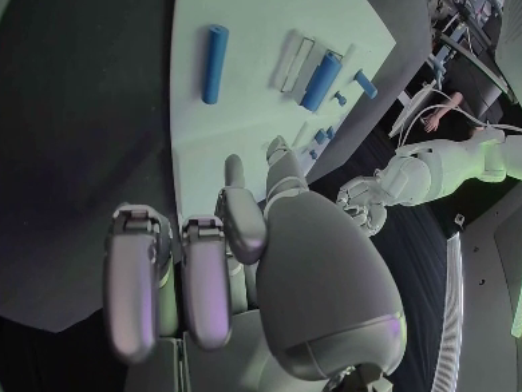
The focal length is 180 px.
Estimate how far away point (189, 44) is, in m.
0.099
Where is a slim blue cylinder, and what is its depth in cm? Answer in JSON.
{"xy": [214, 63], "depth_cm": 10.8}
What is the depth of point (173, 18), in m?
0.080
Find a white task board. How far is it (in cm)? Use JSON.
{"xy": [268, 3], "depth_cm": 10.7}
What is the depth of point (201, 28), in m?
0.095
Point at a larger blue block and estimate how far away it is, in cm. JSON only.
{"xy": [321, 82], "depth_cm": 18.2}
